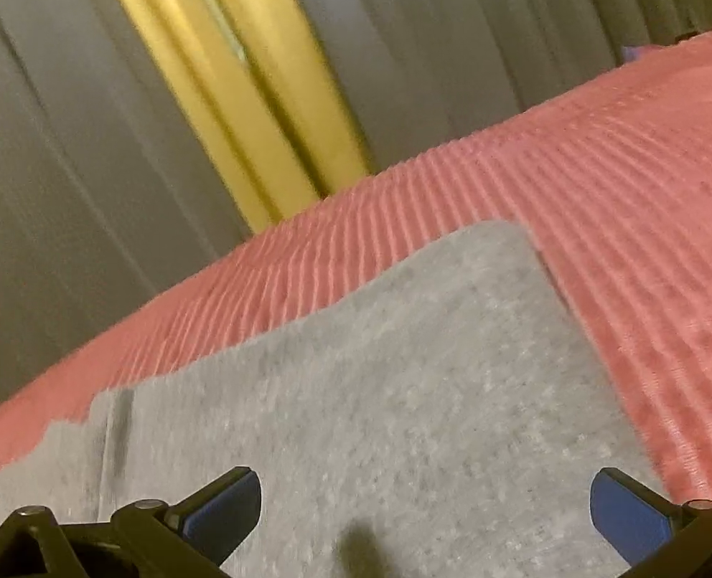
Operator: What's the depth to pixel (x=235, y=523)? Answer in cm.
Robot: Approx. 11.0 centimetres.
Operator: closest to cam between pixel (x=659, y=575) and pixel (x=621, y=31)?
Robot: Pixel (x=659, y=575).
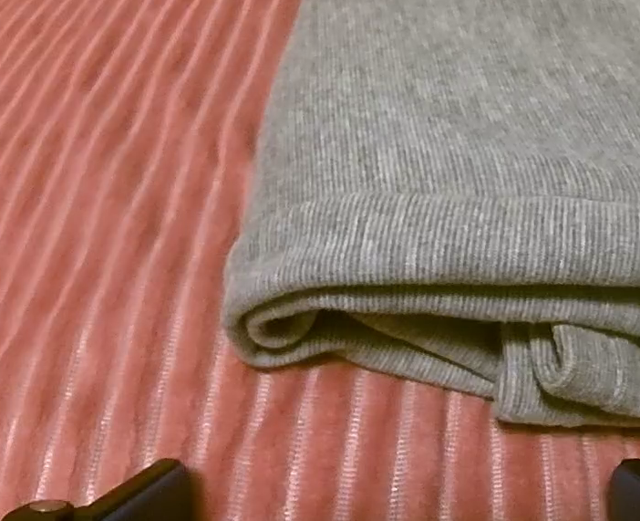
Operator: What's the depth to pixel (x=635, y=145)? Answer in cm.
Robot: Approx. 14.4 centimetres.
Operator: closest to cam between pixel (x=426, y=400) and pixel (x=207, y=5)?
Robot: Pixel (x=426, y=400).
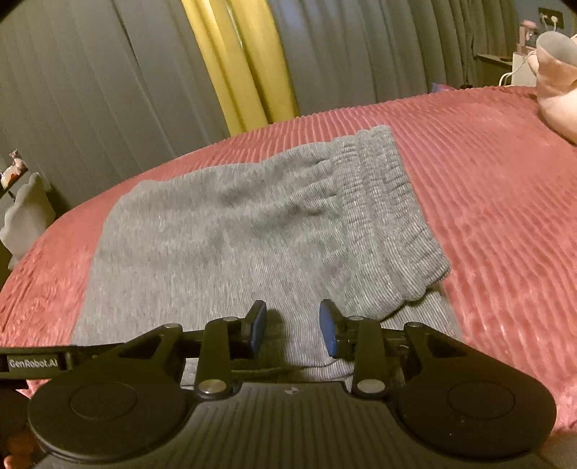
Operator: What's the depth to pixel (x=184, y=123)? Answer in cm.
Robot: Approx. 109.2 centimetres.
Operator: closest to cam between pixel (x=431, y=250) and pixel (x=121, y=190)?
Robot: Pixel (x=431, y=250).
